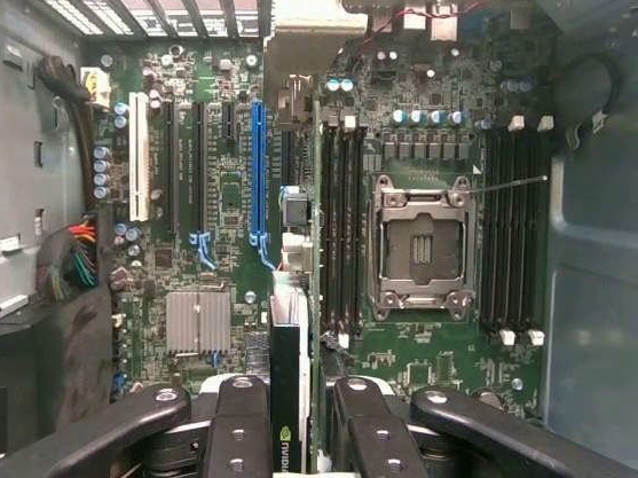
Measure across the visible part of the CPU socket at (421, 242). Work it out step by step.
Real span: about 8.4 cm
Endpoints: (420, 308), (422, 189)
Apparent span = sqrt((422 - 420)^2 + (308 - 189)^2) = 119 px
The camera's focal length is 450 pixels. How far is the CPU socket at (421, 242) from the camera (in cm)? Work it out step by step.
Distance from the camera = focal length * real span / apparent span = 450 * 8.4 / 119 = 31.8 cm
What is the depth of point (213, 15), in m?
0.269
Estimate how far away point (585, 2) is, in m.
0.239
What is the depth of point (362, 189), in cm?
31.6
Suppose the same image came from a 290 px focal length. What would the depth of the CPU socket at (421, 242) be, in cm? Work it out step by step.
Distance from the camera = focal length * real span / apparent span = 290 * 8.4 / 119 = 20.5 cm
